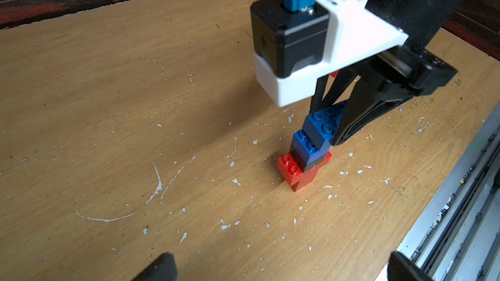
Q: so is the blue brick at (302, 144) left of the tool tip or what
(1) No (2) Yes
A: 1
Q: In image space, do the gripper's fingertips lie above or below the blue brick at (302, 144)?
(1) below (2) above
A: 1
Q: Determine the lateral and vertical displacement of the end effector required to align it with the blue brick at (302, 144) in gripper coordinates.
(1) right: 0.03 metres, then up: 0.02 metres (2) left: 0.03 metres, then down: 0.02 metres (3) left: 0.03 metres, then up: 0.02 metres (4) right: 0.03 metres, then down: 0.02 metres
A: 4
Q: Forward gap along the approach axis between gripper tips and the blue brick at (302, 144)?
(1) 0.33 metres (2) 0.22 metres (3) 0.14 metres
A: 3
